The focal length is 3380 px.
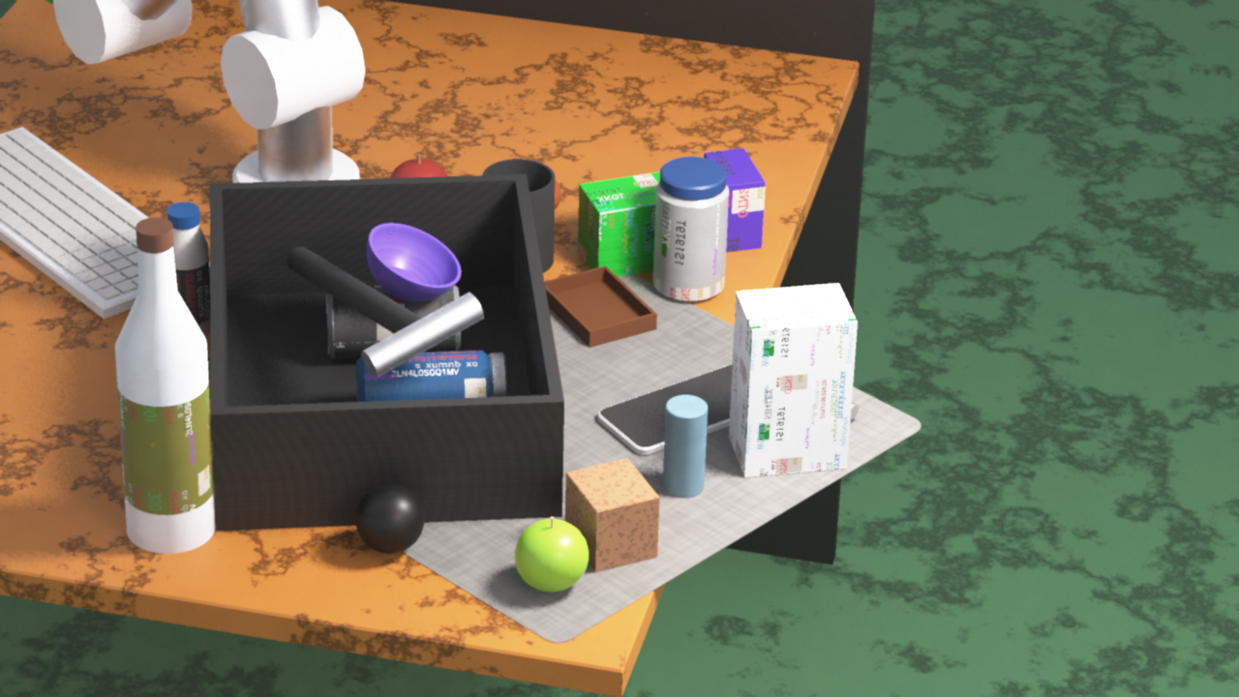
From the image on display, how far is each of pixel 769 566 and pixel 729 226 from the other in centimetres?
82.1

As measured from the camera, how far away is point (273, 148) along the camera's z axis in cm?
334.6

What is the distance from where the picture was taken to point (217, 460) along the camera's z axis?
2885 mm

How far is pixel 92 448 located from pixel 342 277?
27.5 centimetres

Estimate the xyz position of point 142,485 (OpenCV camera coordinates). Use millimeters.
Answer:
(-403, 116, 2862)

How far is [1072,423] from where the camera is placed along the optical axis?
4340mm

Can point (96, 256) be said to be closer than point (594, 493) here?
No

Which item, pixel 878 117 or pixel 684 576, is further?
pixel 878 117

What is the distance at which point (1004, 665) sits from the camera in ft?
12.803

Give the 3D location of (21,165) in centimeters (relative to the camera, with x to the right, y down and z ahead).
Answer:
(-60.6, -18.6, 343.0)

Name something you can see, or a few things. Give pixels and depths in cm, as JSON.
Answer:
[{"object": "bowl", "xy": [410, 262], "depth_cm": 315.1}, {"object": "box", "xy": [613, 513], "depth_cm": 286.0}]

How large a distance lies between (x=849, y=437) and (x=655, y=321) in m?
0.250

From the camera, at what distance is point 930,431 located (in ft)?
14.160

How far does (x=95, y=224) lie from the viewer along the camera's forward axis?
3.333 m

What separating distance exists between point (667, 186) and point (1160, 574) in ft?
3.708

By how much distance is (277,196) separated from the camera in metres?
3.198

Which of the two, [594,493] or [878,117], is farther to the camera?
[878,117]

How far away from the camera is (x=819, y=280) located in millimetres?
3862
